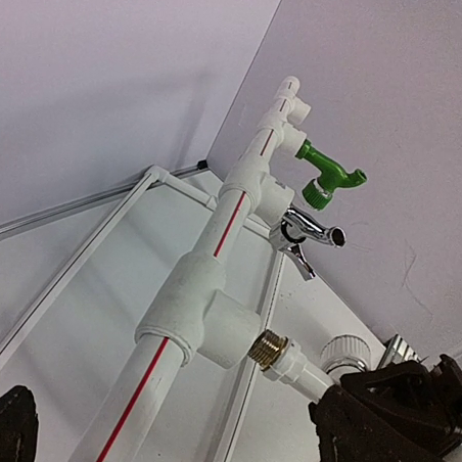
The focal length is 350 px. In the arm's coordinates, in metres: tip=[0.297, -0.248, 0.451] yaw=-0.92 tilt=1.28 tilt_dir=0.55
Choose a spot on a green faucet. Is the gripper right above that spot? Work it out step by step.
Green faucet: pixel (317, 192)
Where the gripper would land: (135, 443)
Gap right in the picture ≈ 0.222 m
Gap up in the picture ≈ 0.319 m
Picture right, in the arm's axes = (cos(yaw), sin(yaw)) = (cos(-0.92), sin(-0.92)) = (0.606, -0.796)
Picture up, in the arm's axes = (-sin(yaw), cos(yaw)) = (0.796, 0.606)
Move = gap right × picture right + gap up × picture up = 0.222 × (0.606, -0.796) + 0.319 × (0.796, 0.606) = (0.388, 0.017) m
New position = tip + move = (0.297, -0.248) + (0.388, 0.017) = (0.685, -0.231) m
Distance to move = √(0.388² + 0.017²) = 0.388 m
Lined up (within 0.02 m)? 0.388 ≥ 0.02, so no
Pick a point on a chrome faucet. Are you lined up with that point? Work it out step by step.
Chrome faucet: pixel (296, 226)
Where the gripper would land: (135, 443)
Gap right in the picture ≈ 0.135 m
Gap up in the picture ≈ 0.196 m
Picture right, in the arm's axes = (cos(yaw), sin(yaw)) = (cos(-0.92), sin(-0.92)) = (0.606, -0.796)
Picture up, in the arm's axes = (-sin(yaw), cos(yaw)) = (0.796, 0.606)
Move = gap right × picture right + gap up × picture up = 0.135 × (0.606, -0.796) + 0.196 × (0.796, 0.606) = (0.238, 0.011) m
New position = tip + move = (0.297, -0.248) + (0.238, 0.011) = (0.535, -0.237) m
Distance to move = √(0.238² + 0.011²) = 0.238 m
Lined up (within 0.02 m)? 0.238 ≥ 0.02, so no
